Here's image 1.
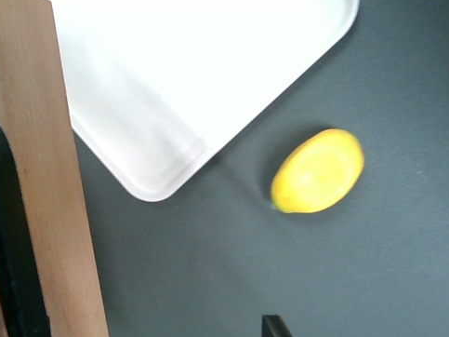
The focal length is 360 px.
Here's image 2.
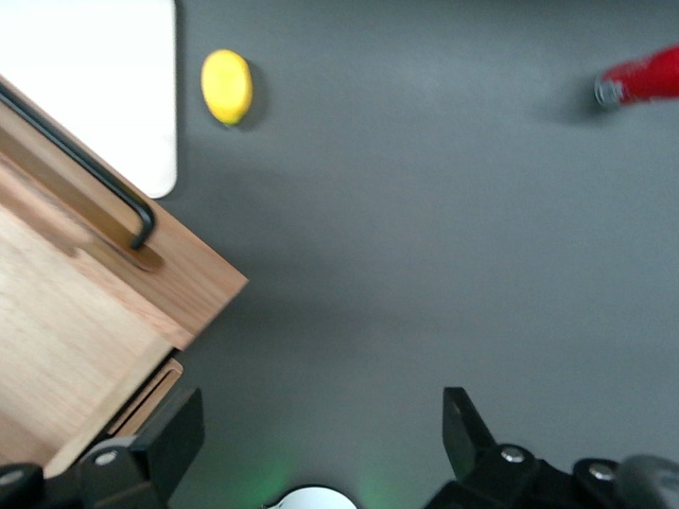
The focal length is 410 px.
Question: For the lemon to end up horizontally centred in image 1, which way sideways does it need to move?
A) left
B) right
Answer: A)

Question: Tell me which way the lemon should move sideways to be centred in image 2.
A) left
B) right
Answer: B)

